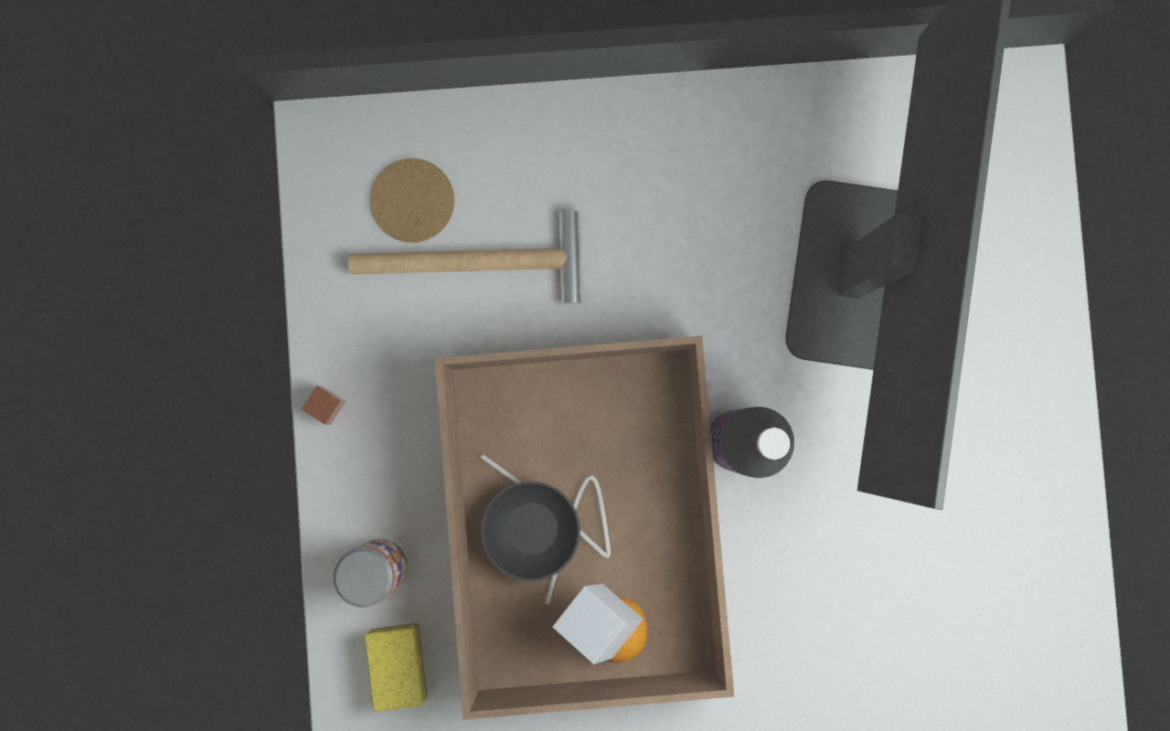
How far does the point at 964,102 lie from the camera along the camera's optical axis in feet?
3.868

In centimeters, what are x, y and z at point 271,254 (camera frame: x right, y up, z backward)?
(-55.2, 19.6, -225.2)

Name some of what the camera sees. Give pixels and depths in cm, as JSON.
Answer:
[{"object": "bowl", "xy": [530, 531], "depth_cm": 152.7}, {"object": "hammer", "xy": [492, 259], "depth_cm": 152.7}]

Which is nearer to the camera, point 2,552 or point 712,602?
point 712,602

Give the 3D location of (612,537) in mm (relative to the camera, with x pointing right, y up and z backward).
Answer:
(33, -207, -1532)

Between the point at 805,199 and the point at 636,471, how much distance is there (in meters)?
0.386

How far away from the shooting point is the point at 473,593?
1.530 metres

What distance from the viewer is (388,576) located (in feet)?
4.637

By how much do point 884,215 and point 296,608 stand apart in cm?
125.2

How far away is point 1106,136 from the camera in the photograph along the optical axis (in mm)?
2257

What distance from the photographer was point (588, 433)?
60.57 inches

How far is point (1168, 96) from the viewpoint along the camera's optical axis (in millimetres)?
2260

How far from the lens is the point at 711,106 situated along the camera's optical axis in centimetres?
156.1

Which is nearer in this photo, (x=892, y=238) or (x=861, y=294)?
(x=892, y=238)

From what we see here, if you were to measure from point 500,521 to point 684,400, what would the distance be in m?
0.263

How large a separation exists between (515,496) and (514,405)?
0.110 metres

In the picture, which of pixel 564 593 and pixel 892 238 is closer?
pixel 892 238

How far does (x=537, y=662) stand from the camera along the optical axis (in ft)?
5.004
